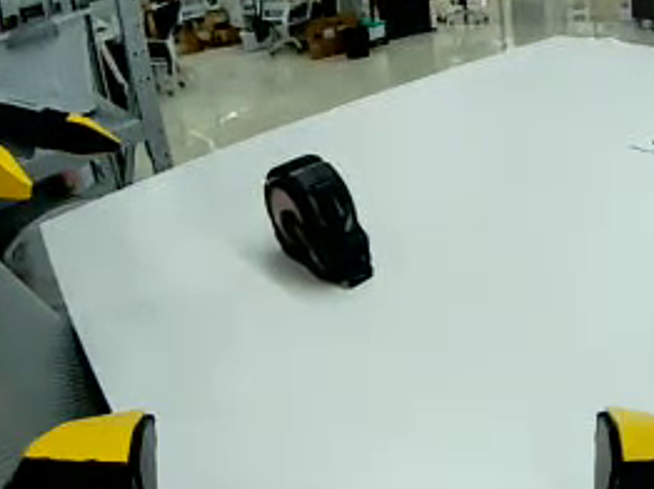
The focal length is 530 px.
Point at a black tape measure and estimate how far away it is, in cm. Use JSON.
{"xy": [310, 208], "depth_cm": 38.6}
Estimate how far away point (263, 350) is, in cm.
35.0
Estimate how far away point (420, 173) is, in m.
0.596
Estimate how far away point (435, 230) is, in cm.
47.6
